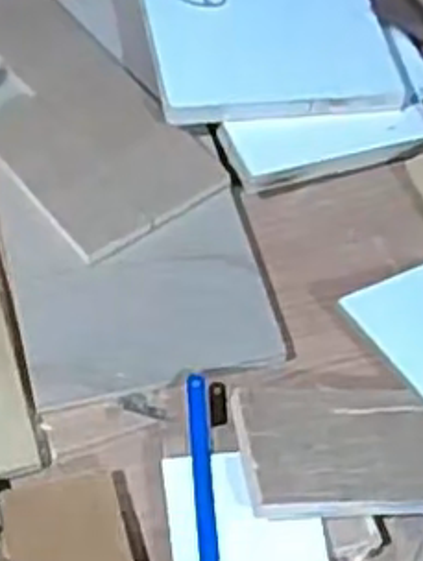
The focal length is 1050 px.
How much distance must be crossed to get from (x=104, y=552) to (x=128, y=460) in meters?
0.06

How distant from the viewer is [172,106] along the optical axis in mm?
754

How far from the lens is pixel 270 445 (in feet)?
2.12

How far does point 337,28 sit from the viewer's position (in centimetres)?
79.8

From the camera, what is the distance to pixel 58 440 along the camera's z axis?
1.976 ft

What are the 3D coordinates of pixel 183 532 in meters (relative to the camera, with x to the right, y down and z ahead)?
(-0.016, 0.147, 0.600)

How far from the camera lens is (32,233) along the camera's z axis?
68.8cm

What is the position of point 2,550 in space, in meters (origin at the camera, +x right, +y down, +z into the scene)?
(-0.119, 0.154, 0.582)

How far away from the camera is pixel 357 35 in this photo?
79.3cm

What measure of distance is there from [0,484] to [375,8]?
1.509 feet

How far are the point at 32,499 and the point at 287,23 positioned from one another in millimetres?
414

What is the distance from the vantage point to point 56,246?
0.69m

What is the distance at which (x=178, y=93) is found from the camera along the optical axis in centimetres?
75.8

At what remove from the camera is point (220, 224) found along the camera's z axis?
718mm

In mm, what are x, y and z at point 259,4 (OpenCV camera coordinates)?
(36, -208, 817)
